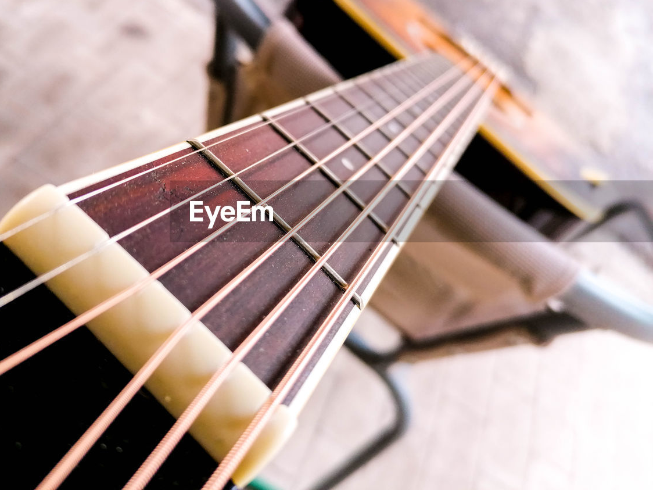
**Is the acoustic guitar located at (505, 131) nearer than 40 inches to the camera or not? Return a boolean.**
True

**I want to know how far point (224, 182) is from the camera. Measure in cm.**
24.7 centimetres.

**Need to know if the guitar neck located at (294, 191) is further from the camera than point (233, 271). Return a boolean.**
True

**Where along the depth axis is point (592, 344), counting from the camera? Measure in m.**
0.821 metres.

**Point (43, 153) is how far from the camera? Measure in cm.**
64.7 centimetres.

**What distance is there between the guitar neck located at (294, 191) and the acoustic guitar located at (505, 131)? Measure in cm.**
36.1 centimetres.

